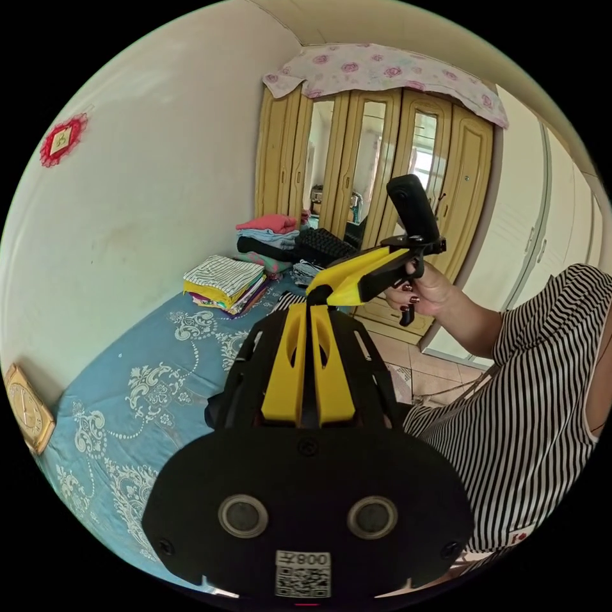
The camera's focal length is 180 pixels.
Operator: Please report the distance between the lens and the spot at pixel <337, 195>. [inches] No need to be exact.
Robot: 53
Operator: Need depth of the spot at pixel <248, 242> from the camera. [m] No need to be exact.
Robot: 1.34
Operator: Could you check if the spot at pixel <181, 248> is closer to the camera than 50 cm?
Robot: no
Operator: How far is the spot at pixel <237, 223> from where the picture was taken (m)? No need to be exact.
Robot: 1.52
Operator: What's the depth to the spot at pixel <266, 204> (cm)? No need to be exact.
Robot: 153
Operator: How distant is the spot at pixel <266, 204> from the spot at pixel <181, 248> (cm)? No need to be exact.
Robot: 88
